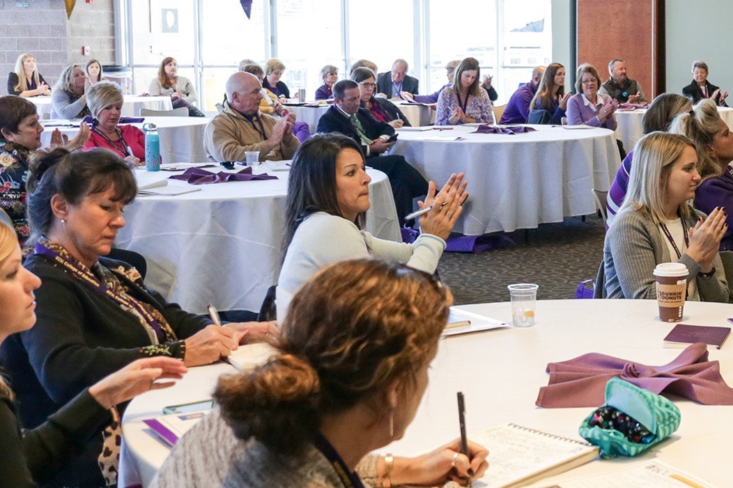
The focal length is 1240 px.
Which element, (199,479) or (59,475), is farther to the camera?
(59,475)

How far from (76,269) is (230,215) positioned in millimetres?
2802

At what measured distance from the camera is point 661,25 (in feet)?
53.9

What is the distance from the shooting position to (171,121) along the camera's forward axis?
36.3ft

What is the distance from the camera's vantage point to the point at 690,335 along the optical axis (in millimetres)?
3090

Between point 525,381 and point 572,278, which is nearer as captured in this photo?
point 525,381

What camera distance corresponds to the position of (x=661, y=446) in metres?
2.21

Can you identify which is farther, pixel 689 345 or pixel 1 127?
pixel 1 127

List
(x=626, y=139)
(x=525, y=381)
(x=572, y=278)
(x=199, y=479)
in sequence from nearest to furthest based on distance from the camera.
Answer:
1. (x=199, y=479)
2. (x=525, y=381)
3. (x=572, y=278)
4. (x=626, y=139)

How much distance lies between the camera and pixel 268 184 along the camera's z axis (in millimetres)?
6489

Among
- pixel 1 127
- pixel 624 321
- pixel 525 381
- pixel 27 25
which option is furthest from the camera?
pixel 27 25

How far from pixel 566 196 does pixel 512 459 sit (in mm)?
7327

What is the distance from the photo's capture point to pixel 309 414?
4.75 ft

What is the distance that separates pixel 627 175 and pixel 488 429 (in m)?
2.93

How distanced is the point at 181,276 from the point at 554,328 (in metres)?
3.04

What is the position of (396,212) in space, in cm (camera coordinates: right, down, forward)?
(18, -19, 753)

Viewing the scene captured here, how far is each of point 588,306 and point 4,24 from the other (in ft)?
52.8

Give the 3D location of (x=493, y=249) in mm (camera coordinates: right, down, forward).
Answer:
(939, 41, 9138)

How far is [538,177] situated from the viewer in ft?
29.9

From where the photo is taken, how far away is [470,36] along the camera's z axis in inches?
757

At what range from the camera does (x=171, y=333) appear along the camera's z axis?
3503 millimetres

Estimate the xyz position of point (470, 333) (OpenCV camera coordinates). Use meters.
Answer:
(0.27, 0.24, 3.24)

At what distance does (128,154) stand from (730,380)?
594cm
